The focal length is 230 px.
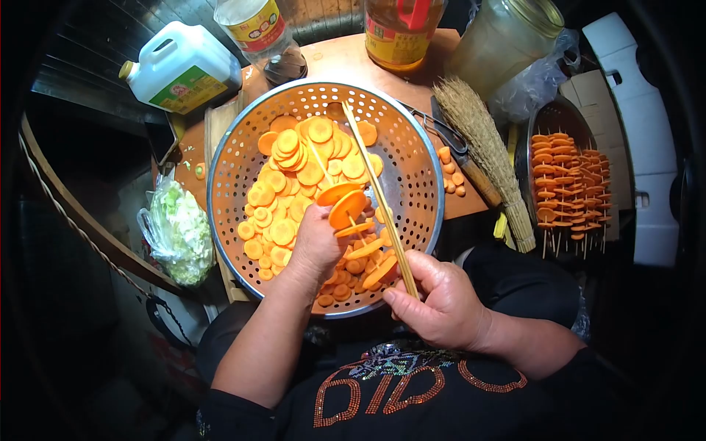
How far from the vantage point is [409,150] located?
1.032 feet

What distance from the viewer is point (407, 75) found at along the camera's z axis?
350 mm

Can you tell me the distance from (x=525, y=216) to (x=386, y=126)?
30.2cm

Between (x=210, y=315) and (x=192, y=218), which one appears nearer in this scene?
(x=192, y=218)

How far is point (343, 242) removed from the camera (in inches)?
10.09

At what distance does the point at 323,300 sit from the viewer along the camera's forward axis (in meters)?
0.330

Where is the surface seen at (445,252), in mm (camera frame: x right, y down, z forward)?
(257, 117, 604)

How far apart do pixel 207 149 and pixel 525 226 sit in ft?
2.057

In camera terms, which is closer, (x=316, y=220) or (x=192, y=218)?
(x=316, y=220)

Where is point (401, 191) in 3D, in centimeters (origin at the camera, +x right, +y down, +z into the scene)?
(7.3, -3.2, 35.4)

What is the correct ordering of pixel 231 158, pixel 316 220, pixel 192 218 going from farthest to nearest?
1. pixel 192 218
2. pixel 231 158
3. pixel 316 220

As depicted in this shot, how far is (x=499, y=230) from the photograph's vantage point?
37.4 cm

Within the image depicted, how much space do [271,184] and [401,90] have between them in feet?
0.933

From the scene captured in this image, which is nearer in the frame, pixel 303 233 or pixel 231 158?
pixel 303 233

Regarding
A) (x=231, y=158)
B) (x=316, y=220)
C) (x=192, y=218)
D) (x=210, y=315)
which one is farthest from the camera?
(x=210, y=315)

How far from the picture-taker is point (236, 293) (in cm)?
39.3

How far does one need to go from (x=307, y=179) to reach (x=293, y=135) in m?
0.076

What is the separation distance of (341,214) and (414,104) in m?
0.265

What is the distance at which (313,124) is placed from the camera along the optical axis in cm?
33.6

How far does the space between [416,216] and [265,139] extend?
0.269 m

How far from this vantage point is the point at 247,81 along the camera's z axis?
0.366m

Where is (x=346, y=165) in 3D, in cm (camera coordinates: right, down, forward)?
(-1.5, -7.5, 35.9)

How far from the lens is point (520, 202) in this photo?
13.00 inches
